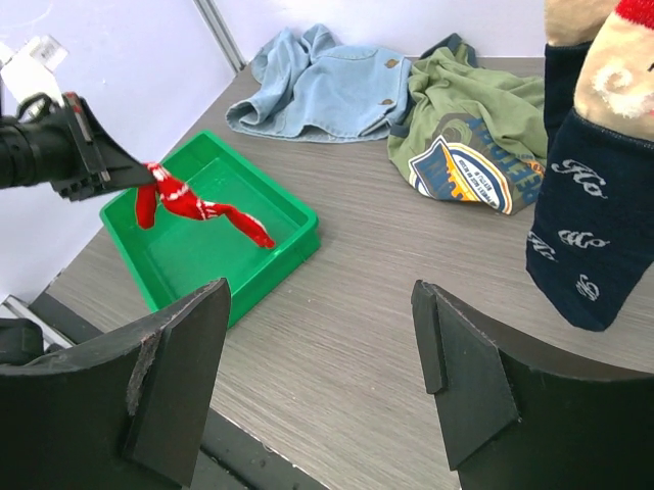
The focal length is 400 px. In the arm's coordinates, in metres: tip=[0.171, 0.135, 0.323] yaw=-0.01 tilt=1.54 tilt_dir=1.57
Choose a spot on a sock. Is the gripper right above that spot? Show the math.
Sock: at (591, 235)
Going straight down, the gripper lands at: (434, 451)
Offset right in the picture ~ 0.132 m
Offset up in the picture ~ 0.074 m
Picture right, in the arm's axes = (cos(yaw), sin(yaw)) = (cos(-0.01), sin(-0.01)) = (1.000, -0.010)
Picture up, in the arm's axes = (-sin(yaw), cos(yaw)) = (0.010, 1.000)
Move = offset right * picture right + offset up * picture up = 0.132 * (1.000, -0.010) + 0.074 * (0.010, 1.000) = (0.133, 0.073) m
Goal = tip + move = (0.171, 0.135) + (0.133, 0.073) = (0.304, 0.208) m
Length of the move = sqrt(0.133**2 + 0.073**2) = 0.152 m
Lined up (within 0.02 m)? 0.152 >= 0.02, so no
